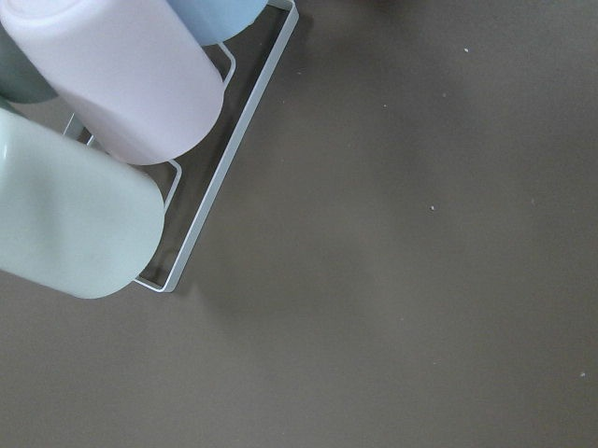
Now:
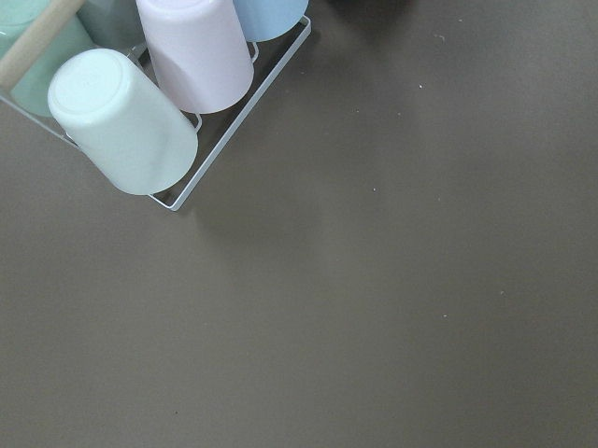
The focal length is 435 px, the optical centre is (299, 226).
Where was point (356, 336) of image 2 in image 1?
[452, 427]
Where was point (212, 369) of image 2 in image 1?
out of view
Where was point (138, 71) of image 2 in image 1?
[26, 127]
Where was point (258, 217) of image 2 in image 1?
[279, 278]
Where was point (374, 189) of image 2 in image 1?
[431, 207]
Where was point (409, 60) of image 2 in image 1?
[442, 17]
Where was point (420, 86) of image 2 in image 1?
[466, 49]
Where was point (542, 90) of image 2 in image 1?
out of view
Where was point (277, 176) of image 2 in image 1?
[294, 218]
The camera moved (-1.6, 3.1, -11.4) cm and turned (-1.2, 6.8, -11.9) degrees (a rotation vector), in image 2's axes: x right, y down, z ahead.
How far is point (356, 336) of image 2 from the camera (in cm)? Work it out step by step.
Match in image 1: (452, 427)
Lens distortion: small
Without the rotation = (452, 427) rotated by (1.2, -6.8, 11.9) degrees = (354, 432)
Disparity in y = 432 - 336 = 96 px
Pixels from centre = 432 - 226 = 206 px
Depth = (focal length * move down - pixels from centre * move ahead) / disparity = (435 * 3.1 - 206 * (-11.4)) / 96 = (1348.5 - (-2348.4)) / 96 = 3696.9 / 96 = 38.5 cm
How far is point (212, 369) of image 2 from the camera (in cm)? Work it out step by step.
Match in image 1: out of view, so can't triangulate
Depth by eye: about 38.5 cm
